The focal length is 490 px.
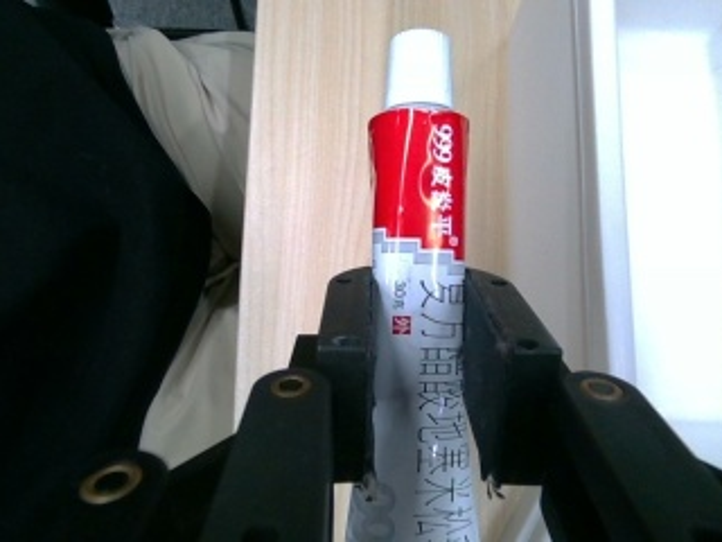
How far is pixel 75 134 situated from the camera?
0.274 meters

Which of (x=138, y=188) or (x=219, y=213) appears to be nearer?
(x=138, y=188)

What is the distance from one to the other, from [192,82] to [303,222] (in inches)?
6.37

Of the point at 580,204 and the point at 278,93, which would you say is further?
the point at 278,93

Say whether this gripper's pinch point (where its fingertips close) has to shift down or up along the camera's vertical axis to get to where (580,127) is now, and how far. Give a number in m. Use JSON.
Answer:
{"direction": "up", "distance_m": 0.050}

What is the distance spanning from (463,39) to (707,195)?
0.161m

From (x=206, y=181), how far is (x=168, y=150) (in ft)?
0.111

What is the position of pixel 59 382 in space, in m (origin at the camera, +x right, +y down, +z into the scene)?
(-0.169, 0.063, 0.276)

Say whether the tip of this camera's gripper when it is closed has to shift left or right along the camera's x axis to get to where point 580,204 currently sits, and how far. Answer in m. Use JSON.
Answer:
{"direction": "right", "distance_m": 0.058}

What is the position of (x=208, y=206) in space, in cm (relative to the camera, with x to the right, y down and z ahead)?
(-11.1, -4.7, 35.9)

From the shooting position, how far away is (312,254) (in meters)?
0.262

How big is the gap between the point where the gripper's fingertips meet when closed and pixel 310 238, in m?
0.157

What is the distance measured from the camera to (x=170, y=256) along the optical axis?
0.297 metres

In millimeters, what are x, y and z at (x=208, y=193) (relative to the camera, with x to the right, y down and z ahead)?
(-110, -56, 356)

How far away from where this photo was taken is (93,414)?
0.285 meters

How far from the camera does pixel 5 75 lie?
0.263 meters

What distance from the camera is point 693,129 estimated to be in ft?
0.891

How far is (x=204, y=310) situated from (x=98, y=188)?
0.341ft

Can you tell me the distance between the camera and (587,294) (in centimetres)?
14.4

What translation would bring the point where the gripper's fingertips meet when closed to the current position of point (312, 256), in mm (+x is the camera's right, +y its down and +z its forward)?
(-36, -14, 149)

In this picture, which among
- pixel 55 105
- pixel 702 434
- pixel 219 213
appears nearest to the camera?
pixel 702 434

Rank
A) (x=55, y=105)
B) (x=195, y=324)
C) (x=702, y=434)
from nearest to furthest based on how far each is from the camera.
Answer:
(x=702, y=434) → (x=55, y=105) → (x=195, y=324)

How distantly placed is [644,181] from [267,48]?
0.223 m

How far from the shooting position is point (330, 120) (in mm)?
272

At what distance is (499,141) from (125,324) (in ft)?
0.782

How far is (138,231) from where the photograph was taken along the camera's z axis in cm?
28.5
